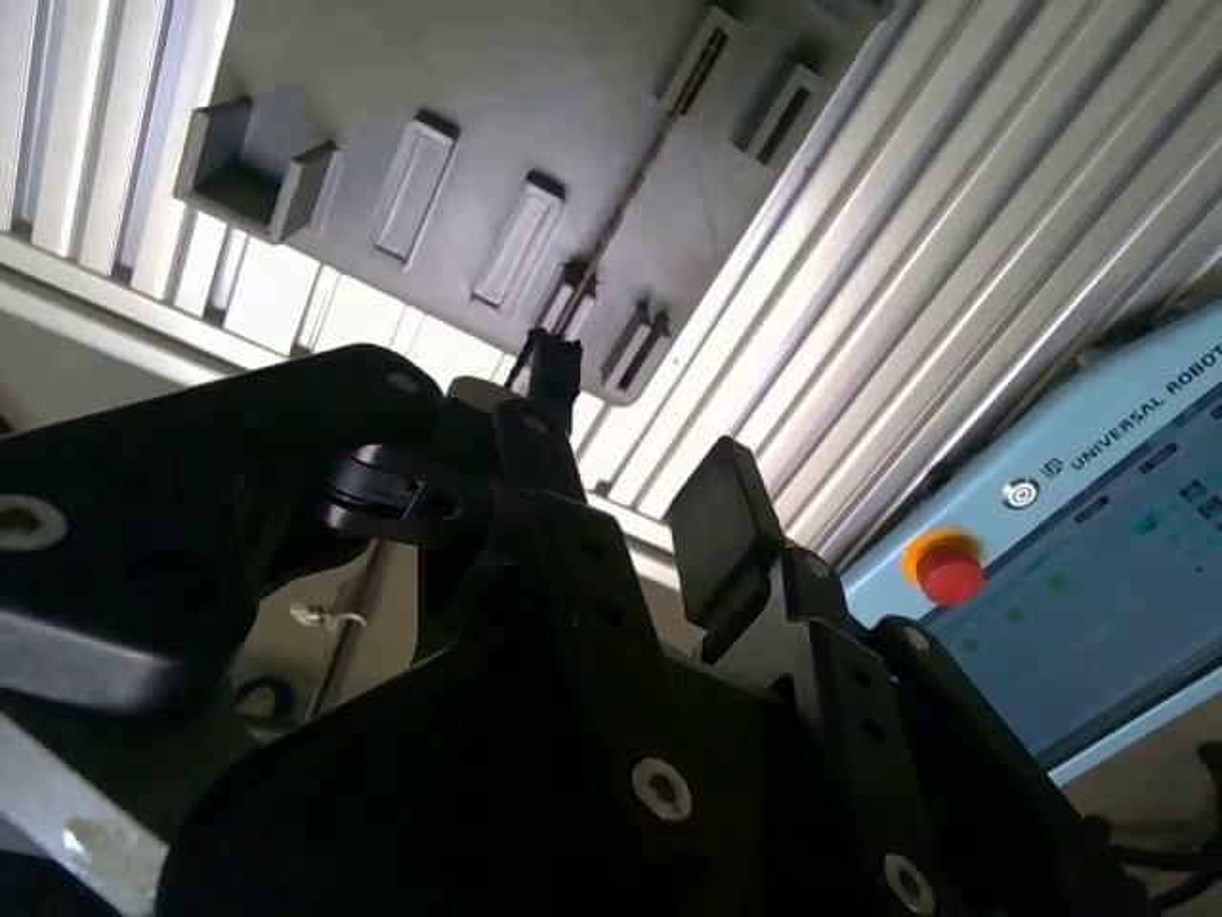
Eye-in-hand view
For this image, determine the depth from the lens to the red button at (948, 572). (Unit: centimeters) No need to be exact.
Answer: 35 cm.
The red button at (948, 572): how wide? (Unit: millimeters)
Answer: 28 mm.
